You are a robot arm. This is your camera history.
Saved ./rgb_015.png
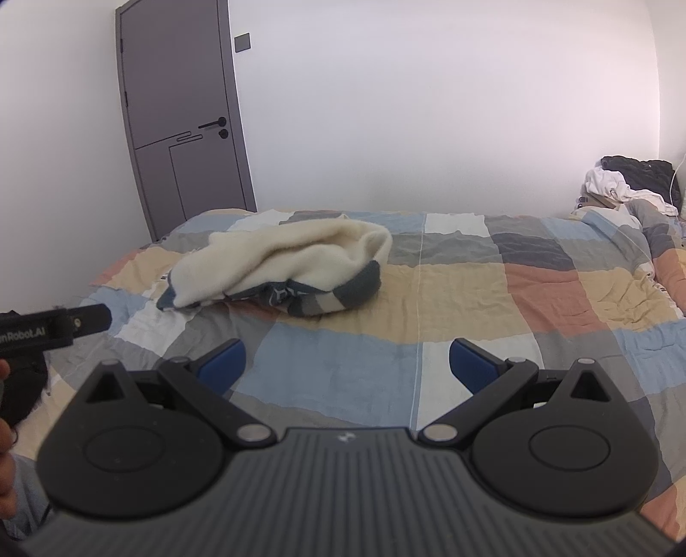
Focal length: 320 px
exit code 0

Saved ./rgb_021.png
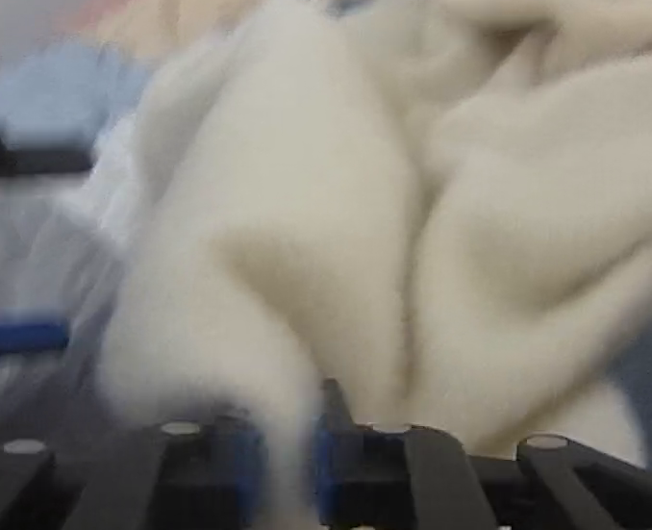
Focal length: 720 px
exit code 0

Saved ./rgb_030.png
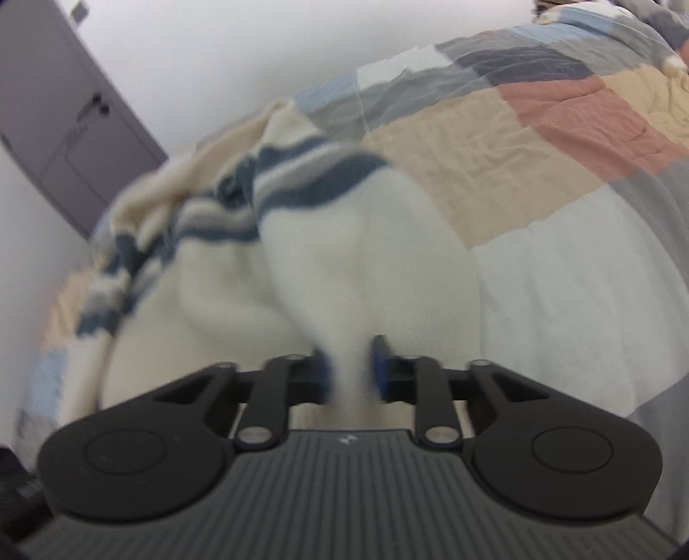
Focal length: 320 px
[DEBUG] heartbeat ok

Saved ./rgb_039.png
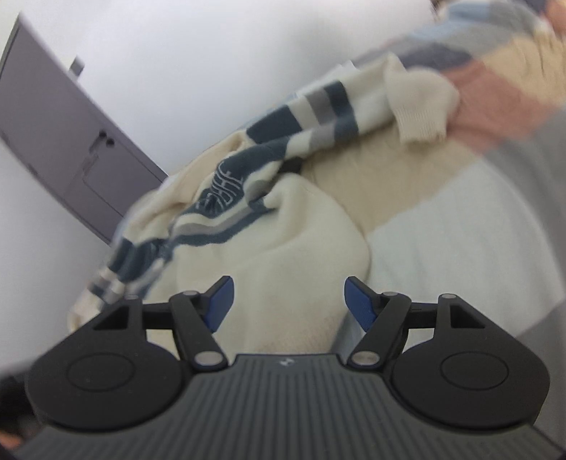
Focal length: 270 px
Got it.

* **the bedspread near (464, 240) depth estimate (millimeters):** 189
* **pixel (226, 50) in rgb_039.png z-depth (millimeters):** 935
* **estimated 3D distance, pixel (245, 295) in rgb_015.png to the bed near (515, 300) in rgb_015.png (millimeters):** 501
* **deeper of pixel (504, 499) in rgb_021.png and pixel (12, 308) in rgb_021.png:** pixel (12, 308) in rgb_021.png
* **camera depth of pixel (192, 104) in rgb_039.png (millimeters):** 1109
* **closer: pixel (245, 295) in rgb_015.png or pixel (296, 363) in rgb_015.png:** pixel (296, 363) in rgb_015.png
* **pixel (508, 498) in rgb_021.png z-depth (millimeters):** 90
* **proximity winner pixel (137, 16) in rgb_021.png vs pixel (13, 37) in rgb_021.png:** pixel (137, 16) in rgb_021.png
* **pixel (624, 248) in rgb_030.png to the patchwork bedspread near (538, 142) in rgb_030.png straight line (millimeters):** 152
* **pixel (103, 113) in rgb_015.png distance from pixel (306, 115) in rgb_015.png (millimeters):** 1409
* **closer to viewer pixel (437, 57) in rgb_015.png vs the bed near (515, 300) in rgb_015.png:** bed near (515, 300) in rgb_015.png
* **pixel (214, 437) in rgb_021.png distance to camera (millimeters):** 104
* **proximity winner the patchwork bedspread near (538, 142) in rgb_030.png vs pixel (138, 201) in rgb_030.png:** patchwork bedspread near (538, 142) in rgb_030.png
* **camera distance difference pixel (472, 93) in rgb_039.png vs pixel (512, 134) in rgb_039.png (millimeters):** 77
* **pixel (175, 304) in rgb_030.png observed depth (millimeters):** 295
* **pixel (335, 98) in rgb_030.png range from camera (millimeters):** 513
